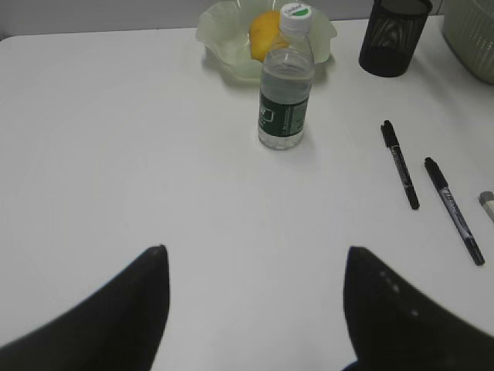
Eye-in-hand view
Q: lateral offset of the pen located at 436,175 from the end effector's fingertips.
That's 0.222 m to the right.
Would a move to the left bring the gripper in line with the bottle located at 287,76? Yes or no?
no
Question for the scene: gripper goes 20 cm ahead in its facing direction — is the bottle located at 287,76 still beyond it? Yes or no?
yes
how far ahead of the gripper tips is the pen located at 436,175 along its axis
The pen located at 436,175 is 0.329 m ahead.
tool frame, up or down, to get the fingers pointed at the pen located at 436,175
Go down.
